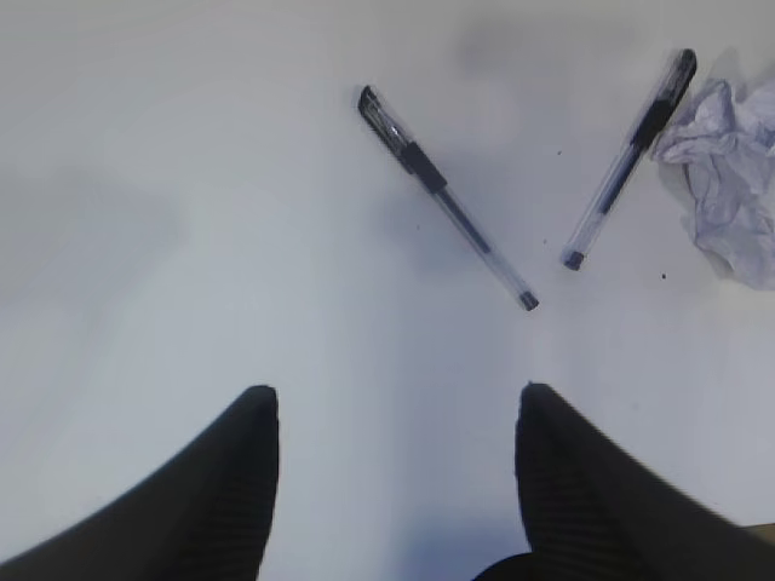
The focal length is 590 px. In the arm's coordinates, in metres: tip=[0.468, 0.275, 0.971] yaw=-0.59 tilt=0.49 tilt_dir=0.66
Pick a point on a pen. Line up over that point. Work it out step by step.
Pen: at (380, 120)
Going straight down, the gripper lands at: (331, 363)
Offset right in the image ≈ 0.024 m
Offset up in the image ≈ 0.132 m
Image right, in the arm's axes = (cos(yaw), sin(yaw)) = (cos(-0.59), sin(-0.59)) = (0.831, -0.556)
Image up, in the arm's axes = (-sin(yaw), cos(yaw)) = (0.556, 0.831)
Move = offset right × image right + offset up × image up = 0.024 × (0.831, -0.556) + 0.132 × (0.556, 0.831) = (0.093, 0.096) m
New position = tip + move = (0.468, 0.275) + (0.093, 0.096) = (0.561, 0.371) m
Length of the move = √(0.093² + 0.096²) = 0.134 m
Lined up to begin with (within 0.02 m)? 0.134 ≥ 0.02, so no
